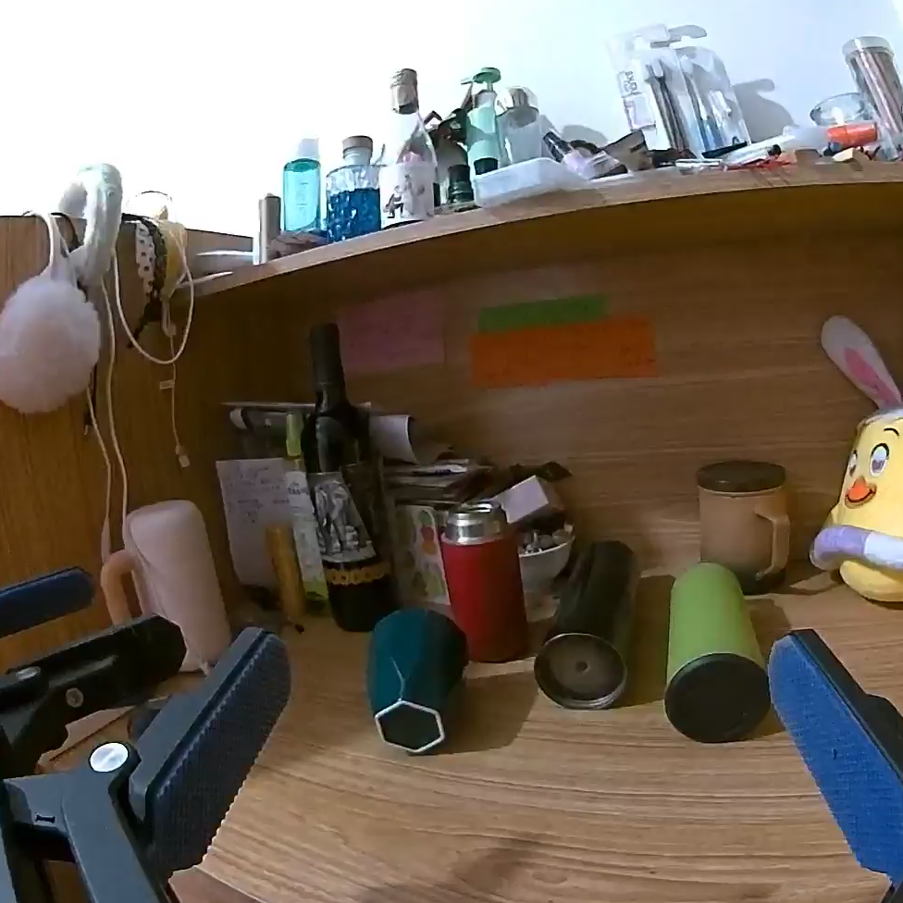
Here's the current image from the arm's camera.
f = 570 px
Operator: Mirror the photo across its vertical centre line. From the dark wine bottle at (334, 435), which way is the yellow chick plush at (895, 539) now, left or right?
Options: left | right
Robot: left
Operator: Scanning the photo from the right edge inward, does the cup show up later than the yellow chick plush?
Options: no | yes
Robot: yes
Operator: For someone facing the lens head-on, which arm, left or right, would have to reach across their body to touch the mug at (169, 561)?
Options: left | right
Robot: left
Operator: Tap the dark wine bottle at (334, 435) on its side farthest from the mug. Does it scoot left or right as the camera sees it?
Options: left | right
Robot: left
